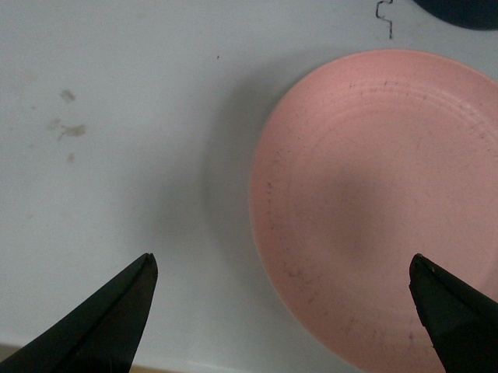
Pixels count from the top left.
The range from the camera to the pink plate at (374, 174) is 9.1 inches.
Relative to my fingers, the pink plate is on my right.
